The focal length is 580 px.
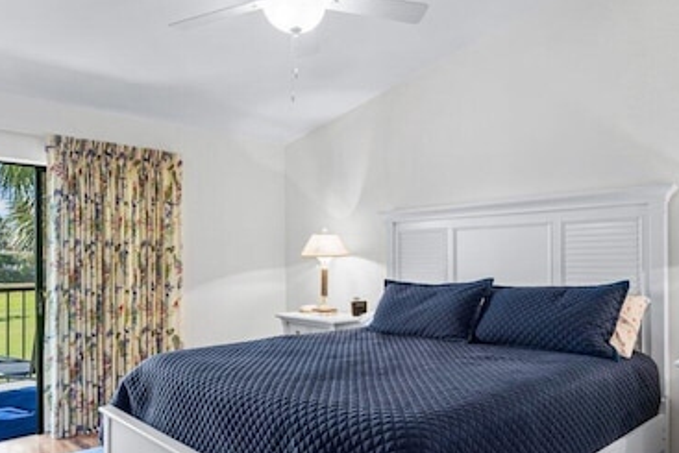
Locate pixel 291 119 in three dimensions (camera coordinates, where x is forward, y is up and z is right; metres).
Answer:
(4.96, 0.88, -0.39)

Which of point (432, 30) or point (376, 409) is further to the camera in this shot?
point (432, 30)

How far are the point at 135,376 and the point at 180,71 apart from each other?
2.04 metres

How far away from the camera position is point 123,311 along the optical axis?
4.28 meters

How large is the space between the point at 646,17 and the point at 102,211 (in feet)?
11.9

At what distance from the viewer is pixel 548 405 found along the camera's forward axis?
2017 mm

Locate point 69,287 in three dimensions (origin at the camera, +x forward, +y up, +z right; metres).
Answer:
(4.03, -0.43, -1.84)

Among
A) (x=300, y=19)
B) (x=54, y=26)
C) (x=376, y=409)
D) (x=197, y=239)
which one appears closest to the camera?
(x=376, y=409)

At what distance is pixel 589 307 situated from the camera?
276 cm

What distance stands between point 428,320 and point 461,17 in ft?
6.06

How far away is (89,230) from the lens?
4144 millimetres

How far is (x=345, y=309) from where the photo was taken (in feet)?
16.2

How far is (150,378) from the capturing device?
2.63 m

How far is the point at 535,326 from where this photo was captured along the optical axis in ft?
9.37

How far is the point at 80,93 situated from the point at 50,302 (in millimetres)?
1418

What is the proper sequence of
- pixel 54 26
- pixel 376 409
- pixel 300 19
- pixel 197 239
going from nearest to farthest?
pixel 376 409
pixel 300 19
pixel 54 26
pixel 197 239

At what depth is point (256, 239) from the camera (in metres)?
5.22

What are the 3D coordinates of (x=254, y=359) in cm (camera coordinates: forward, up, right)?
(260, -60, -38)

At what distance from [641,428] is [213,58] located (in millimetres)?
3182

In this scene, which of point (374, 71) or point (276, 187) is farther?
point (276, 187)

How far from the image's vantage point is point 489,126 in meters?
3.88

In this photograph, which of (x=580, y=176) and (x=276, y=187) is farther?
(x=276, y=187)

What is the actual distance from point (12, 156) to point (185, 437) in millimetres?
2624
